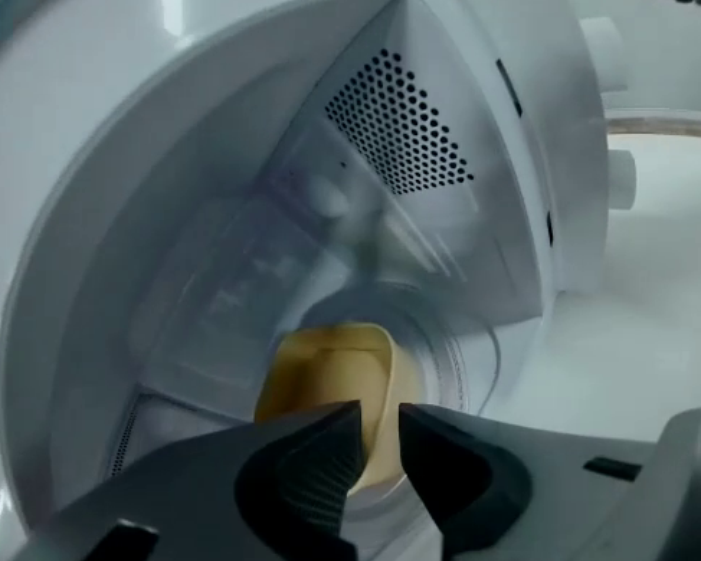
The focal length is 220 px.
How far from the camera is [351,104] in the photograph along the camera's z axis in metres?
0.079

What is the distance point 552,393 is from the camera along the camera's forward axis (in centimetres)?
10.4

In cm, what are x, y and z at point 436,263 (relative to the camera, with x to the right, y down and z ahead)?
(5.9, -1.2, 14.2)

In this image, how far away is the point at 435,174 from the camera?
0.083 meters

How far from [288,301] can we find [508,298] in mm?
232

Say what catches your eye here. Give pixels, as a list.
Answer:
- pale yellow plastic container (324, 377)

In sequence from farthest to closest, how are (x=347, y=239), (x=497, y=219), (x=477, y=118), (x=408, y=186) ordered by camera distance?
(x=347, y=239), (x=408, y=186), (x=497, y=219), (x=477, y=118)

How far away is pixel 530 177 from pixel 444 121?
0.044 m

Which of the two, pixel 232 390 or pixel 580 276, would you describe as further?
pixel 232 390

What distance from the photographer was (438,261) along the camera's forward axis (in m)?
0.137

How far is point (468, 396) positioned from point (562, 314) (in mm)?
104

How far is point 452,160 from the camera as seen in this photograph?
0.072 meters

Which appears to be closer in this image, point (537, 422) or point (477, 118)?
point (477, 118)

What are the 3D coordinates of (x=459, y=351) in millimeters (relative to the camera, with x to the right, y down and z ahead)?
(81, 54, 144)

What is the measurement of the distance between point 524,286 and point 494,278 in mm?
19

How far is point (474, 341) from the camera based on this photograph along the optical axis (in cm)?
14.1

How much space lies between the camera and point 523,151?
62 millimetres

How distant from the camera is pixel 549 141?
0.064 metres
